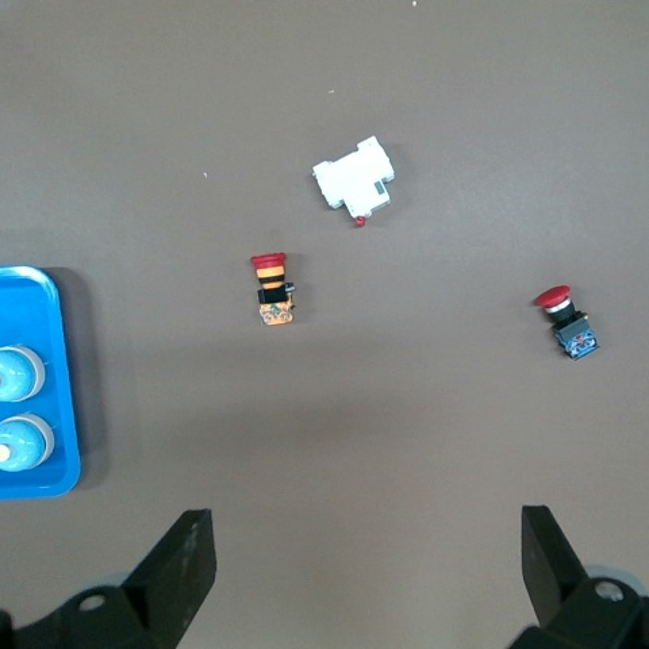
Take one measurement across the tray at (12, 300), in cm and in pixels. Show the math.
Real span: about 26.6 cm
Edges: (23, 267), (23, 498)
Span in the image = 498 - 267 = 231 px
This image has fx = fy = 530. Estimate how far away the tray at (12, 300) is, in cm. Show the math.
Depth = focal length * real span / span in the image = 530 * 26.6 / 231 = 61.0 cm
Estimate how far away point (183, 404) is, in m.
0.611
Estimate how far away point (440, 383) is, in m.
0.605
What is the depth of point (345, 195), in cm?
54.7
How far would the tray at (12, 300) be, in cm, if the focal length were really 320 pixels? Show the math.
Depth = focal length * real span / span in the image = 320 * 26.6 / 231 = 36.8 cm
